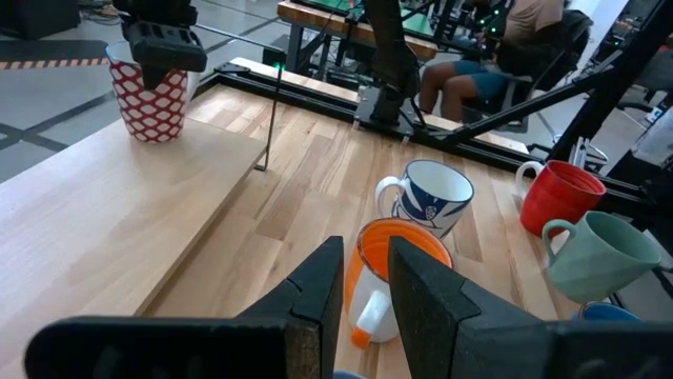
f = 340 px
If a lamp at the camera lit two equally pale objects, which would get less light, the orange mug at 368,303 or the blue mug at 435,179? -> the blue mug
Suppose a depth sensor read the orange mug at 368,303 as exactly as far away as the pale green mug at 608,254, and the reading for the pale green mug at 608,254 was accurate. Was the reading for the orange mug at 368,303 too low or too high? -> too high
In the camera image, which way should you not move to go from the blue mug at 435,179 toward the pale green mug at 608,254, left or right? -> left
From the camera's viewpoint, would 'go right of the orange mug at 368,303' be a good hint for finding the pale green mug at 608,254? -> yes
